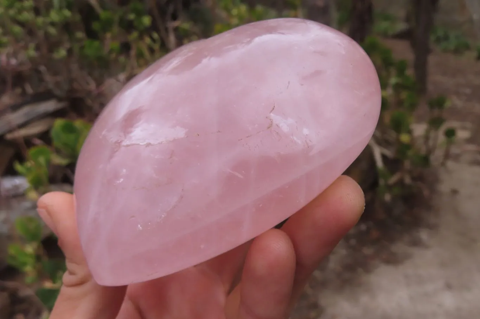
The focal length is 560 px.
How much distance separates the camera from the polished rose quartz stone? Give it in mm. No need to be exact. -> 172
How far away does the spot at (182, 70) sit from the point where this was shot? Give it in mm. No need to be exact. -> 191
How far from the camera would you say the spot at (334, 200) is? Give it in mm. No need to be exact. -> 179
